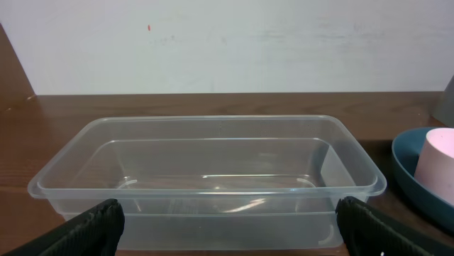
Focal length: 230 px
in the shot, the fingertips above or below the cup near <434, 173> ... below
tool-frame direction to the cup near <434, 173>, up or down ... down
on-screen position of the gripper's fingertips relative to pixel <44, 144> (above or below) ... below
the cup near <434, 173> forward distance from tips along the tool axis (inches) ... 5.4
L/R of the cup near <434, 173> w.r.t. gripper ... right
